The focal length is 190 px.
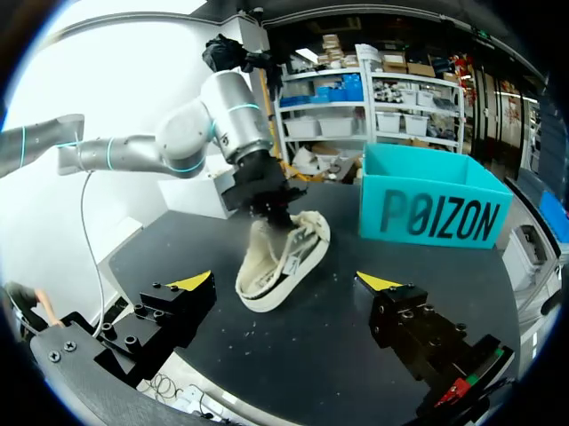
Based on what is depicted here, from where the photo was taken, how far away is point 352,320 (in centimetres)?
24.6

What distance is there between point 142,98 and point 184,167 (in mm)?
1572

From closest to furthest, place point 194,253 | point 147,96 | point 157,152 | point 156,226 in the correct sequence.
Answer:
point 157,152
point 194,253
point 156,226
point 147,96

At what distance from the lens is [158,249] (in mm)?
480

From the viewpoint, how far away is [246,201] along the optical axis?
274 mm

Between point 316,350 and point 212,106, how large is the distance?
0.433 metres

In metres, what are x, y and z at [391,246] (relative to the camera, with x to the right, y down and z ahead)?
(0.233, 0.078, 0.364)

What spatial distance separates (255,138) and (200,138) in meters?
0.101

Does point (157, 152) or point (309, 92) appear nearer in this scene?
point (157, 152)

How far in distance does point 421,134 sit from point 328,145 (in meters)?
1.300

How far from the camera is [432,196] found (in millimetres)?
282

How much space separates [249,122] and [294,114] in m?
2.509

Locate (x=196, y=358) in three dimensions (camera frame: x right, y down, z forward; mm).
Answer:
(-146, 241, 211)

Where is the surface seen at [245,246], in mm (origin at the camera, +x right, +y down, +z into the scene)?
(-98, 86, 448)

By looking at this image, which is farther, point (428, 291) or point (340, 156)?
point (340, 156)

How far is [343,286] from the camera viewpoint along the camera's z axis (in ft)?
1.012

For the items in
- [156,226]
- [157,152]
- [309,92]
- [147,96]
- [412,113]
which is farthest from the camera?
[309,92]

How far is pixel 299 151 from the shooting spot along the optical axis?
2691 mm

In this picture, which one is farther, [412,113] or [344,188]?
[412,113]

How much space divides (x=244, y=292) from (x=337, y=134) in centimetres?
223.6

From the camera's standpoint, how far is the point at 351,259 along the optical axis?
14.17 inches

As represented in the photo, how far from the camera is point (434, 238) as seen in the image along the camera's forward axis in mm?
319

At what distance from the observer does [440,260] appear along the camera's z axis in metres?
0.290
